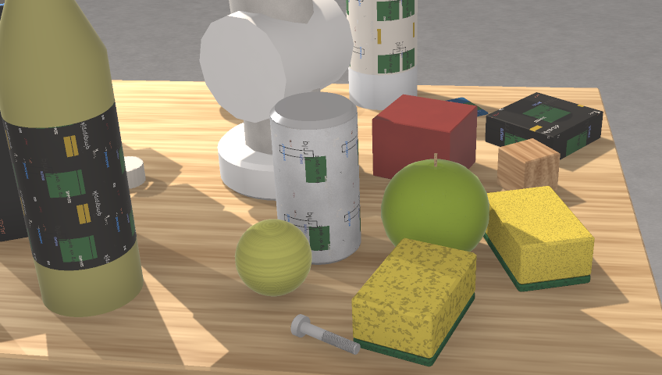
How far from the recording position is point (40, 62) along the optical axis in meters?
0.58

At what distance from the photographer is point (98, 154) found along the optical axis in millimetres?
620

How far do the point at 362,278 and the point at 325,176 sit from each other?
8.5 cm

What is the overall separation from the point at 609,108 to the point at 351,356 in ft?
6.98

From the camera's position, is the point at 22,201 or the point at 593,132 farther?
the point at 593,132

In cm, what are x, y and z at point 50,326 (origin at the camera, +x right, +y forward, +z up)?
(-20.2, 65.7, -10.0)

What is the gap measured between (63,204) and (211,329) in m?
0.13

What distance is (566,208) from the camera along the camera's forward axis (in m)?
0.70

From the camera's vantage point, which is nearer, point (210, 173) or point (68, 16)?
point (68, 16)

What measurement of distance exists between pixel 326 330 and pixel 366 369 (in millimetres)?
41

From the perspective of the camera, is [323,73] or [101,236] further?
[323,73]

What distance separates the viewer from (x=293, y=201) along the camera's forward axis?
692mm

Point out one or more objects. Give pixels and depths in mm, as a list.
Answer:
- can [318,171]: 674 mm
- cube [528,166]: 779 mm

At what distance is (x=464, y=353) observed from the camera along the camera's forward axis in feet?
2.00

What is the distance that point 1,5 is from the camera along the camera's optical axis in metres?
0.69

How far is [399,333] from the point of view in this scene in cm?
59.6

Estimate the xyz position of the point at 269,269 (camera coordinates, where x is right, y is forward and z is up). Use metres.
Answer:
(-0.043, 0.646, -0.058)

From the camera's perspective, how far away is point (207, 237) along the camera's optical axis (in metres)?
0.76
